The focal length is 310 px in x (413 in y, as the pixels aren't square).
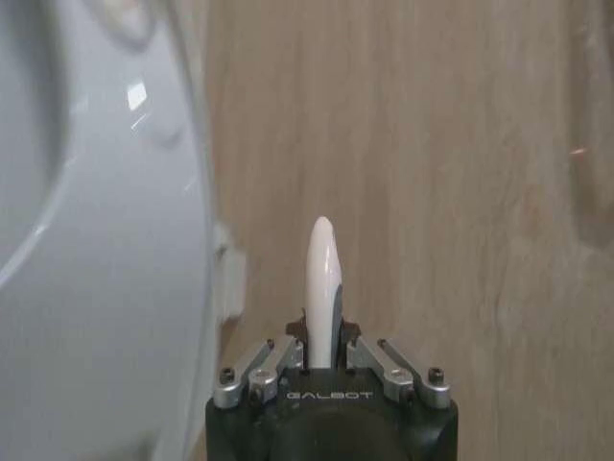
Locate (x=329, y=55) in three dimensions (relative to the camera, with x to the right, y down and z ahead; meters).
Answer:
(0.034, -0.233, 0.535)

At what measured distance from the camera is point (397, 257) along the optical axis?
43.4cm

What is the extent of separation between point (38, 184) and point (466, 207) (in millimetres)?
412

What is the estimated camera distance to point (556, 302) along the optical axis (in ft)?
1.114

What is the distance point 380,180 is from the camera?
461 mm

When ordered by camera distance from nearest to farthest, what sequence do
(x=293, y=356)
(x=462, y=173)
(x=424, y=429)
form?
(x=424, y=429) < (x=293, y=356) < (x=462, y=173)

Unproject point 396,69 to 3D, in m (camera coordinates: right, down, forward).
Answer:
(0.131, -0.189, 0.470)

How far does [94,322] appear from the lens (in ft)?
0.466

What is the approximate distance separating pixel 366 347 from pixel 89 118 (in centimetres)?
16.2

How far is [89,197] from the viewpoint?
5.76 inches

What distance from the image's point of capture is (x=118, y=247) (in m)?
0.154

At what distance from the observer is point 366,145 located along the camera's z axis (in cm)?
48.0

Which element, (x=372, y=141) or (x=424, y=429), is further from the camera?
(x=372, y=141)

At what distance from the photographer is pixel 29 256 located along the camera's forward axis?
125 mm

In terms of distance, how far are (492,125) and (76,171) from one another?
1.413 ft

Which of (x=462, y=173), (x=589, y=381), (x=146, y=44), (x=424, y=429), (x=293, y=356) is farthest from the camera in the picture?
(x=462, y=173)

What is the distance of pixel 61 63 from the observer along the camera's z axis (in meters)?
0.158

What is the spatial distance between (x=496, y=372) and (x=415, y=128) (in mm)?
256

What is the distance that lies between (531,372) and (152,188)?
0.396 metres

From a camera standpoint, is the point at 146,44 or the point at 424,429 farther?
the point at 146,44

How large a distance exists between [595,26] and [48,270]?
1.722 ft

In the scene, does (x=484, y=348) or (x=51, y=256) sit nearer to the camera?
(x=51, y=256)

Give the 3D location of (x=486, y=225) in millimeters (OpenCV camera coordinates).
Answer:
(218, -11, 383)
